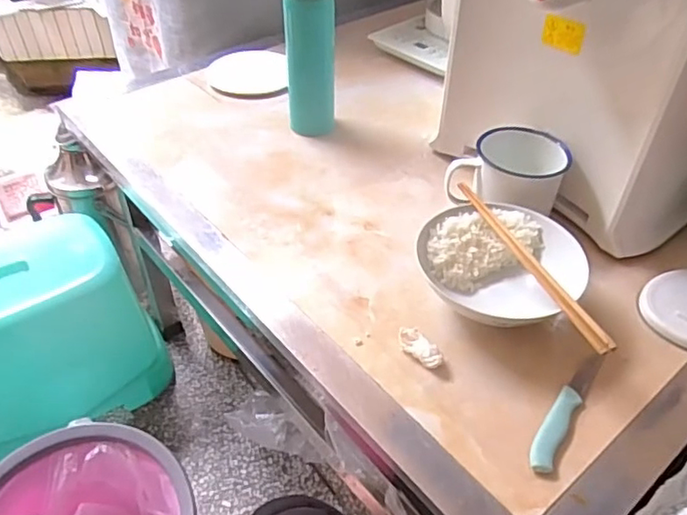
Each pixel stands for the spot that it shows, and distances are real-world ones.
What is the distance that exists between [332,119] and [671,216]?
43.2 centimetres

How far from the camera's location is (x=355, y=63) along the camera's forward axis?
0.93m

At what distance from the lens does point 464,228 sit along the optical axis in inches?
22.67

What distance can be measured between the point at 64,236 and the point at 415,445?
740 millimetres

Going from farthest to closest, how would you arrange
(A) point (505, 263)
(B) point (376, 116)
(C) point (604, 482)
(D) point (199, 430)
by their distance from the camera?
1. (D) point (199, 430)
2. (B) point (376, 116)
3. (A) point (505, 263)
4. (C) point (604, 482)

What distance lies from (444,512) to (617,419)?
6.68 inches

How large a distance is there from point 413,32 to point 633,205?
0.55m

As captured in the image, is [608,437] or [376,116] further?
[376,116]

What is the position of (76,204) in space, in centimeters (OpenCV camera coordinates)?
(-49.6, -9.9, 107.9)

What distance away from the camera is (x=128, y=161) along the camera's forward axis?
0.74 meters

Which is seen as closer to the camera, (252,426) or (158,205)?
(158,205)

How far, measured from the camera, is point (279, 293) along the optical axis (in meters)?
0.58

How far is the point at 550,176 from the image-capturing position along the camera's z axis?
60.5 cm

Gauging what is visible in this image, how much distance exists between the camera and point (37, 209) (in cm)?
109.5

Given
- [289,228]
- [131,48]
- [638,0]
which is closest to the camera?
[638,0]

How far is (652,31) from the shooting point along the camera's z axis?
49.1 cm

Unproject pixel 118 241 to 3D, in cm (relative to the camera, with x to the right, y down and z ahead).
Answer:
(-44.2, -3.2, 114.0)

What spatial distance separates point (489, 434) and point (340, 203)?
32.3 centimetres

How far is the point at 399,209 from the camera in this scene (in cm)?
67.8

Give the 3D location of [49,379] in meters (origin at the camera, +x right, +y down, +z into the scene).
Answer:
(-0.501, 0.208, 0.989)

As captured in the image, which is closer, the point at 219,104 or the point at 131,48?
the point at 219,104

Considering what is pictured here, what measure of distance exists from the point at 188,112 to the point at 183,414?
55.7cm

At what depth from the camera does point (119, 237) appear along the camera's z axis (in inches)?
44.72
